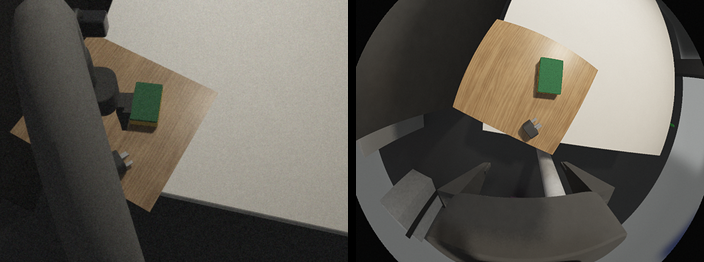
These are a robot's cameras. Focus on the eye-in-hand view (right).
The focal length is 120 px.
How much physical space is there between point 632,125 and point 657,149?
0.379 meters

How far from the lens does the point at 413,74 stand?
0.241m

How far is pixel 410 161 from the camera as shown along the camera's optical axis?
129.6cm

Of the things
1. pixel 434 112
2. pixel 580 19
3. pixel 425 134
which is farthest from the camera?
pixel 425 134

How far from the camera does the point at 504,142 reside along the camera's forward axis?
1.228m

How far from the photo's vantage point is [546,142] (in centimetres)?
32.3

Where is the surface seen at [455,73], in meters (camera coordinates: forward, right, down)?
(0.542, -0.458, -0.352)

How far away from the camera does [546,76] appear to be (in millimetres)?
247

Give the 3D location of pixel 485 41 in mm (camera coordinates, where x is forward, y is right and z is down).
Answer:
(233, -121, -243)

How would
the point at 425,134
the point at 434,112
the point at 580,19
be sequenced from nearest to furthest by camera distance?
1. the point at 580,19
2. the point at 434,112
3. the point at 425,134

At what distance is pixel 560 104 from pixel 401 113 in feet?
1.849

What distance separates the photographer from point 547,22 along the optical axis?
0.220 metres

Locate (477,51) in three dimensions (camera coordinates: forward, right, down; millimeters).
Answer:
(241, -142, -216)

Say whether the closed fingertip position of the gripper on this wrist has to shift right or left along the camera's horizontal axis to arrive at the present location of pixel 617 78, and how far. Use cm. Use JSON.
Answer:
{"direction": "right", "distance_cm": 29.0}

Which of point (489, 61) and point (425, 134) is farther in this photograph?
point (425, 134)

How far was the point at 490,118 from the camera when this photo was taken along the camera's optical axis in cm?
29.8

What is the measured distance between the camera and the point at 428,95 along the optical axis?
1.237ft

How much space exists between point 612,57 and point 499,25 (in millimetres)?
359

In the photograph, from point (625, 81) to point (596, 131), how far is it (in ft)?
0.698

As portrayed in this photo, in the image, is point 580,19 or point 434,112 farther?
point 434,112

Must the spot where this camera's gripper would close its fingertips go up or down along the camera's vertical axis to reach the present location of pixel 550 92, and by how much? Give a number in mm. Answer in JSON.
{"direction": "up", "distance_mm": 131}

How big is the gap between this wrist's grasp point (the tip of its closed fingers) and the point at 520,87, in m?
0.209

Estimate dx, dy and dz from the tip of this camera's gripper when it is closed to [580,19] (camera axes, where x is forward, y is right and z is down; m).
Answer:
(0.079, 0.161, -0.382)

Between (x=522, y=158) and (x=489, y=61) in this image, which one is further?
(x=522, y=158)

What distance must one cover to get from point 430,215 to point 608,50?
2906 millimetres

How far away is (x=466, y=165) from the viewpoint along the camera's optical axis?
4.289ft

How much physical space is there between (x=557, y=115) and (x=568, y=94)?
0.065 meters
